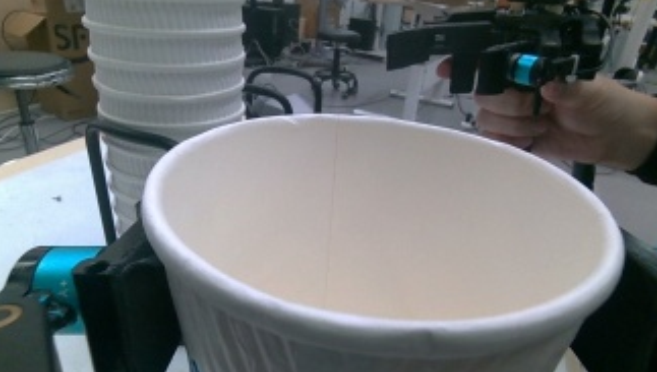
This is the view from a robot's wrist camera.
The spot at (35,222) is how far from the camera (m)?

Roughly 0.363 m.

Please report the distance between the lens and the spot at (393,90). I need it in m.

Roughly 3.590 m.

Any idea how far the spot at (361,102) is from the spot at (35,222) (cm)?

Roughly 295.0 cm.

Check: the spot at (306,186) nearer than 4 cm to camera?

No.

